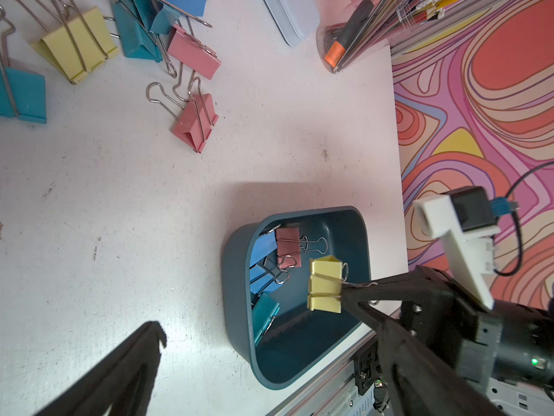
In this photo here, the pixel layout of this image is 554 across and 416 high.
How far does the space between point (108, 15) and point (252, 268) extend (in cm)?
26.6

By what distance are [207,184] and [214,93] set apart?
0.342 feet

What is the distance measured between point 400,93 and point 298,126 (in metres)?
0.565

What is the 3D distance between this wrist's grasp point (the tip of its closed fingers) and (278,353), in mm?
213

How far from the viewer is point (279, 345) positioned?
0.953 ft

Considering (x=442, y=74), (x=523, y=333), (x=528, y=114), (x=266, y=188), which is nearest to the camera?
(x=523, y=333)

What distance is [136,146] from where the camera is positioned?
21.1cm

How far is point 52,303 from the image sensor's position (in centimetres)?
16.6

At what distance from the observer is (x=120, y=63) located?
205 millimetres

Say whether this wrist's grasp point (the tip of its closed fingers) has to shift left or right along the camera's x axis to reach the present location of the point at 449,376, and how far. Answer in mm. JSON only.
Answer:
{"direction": "right", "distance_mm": 52}

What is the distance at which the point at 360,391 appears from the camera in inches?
17.32

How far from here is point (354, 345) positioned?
17.82 inches

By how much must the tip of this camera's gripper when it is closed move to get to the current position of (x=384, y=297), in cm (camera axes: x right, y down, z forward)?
(10.4, 2.9, 12.6)

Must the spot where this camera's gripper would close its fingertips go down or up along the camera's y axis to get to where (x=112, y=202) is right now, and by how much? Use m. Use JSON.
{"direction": "up", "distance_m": 0.053}

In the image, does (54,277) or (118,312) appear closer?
(54,277)

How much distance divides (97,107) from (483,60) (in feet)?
2.802

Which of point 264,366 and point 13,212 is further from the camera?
point 264,366

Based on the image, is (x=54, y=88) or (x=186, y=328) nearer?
(x=54, y=88)

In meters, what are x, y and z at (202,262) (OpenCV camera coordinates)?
(-0.081, 0.055, 0.249)

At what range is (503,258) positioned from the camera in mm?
597

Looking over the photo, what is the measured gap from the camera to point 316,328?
0.327 m

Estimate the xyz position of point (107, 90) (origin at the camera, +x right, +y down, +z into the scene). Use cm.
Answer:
(-14.9, -9.7, 19.7)

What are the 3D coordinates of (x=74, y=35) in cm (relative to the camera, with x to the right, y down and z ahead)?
(-15.4, -12.2, 16.8)

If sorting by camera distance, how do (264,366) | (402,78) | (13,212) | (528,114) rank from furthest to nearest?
(402,78)
(528,114)
(264,366)
(13,212)

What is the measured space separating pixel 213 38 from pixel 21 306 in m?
0.302

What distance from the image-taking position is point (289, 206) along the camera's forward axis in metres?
0.351

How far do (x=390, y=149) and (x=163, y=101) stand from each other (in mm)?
593
